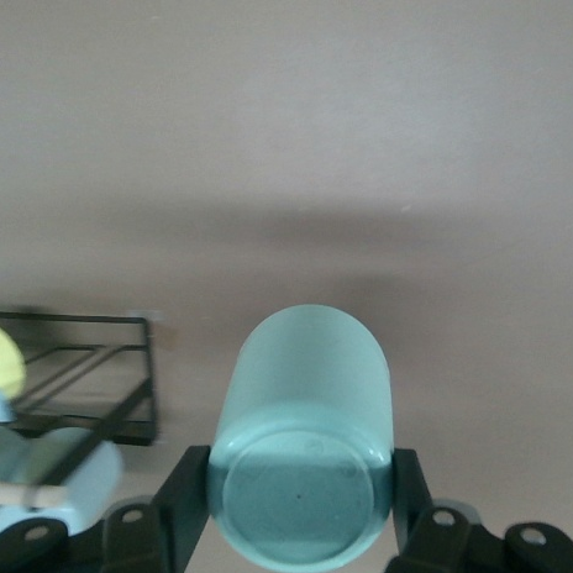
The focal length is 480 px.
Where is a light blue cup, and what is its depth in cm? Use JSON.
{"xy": [299, 474], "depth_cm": 13.9}
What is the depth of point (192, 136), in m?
0.40
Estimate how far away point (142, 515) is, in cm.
11.4
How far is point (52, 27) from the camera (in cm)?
38.5
